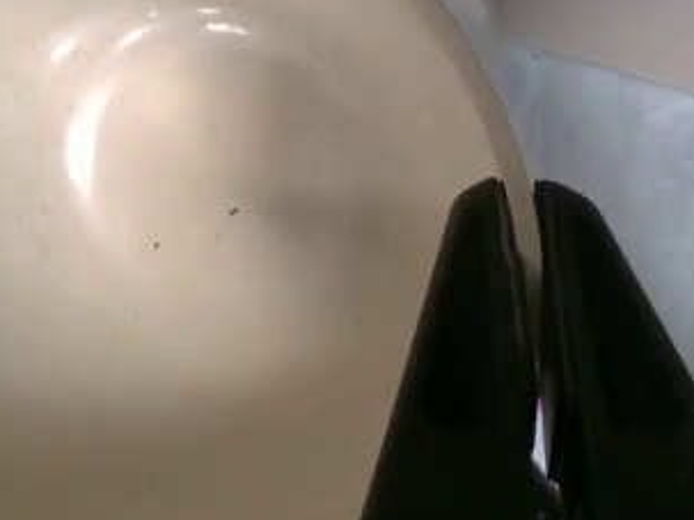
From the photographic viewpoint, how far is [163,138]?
180 millimetres

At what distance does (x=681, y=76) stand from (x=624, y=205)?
145mm

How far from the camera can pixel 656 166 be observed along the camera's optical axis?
2.157 ft

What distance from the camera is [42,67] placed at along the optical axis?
17.4 centimetres

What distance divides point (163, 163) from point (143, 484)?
7.2 centimetres

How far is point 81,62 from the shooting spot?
17.5 cm

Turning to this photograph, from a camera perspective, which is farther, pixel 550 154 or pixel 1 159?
pixel 550 154

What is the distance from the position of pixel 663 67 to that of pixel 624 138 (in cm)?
11.4

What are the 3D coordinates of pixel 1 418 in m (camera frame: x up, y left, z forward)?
(-0.034, 0.073, 0.177)

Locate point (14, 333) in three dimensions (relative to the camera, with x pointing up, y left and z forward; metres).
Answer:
(-0.016, 0.073, 0.183)

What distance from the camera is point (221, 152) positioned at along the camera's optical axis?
179mm

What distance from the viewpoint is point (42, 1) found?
165 millimetres

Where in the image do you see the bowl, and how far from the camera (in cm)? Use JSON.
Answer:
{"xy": [83, 225], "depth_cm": 18.6}

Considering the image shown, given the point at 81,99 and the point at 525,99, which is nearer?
the point at 81,99

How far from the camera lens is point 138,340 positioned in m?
0.187

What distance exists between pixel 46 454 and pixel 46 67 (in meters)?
0.084

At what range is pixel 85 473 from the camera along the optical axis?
0.174 m
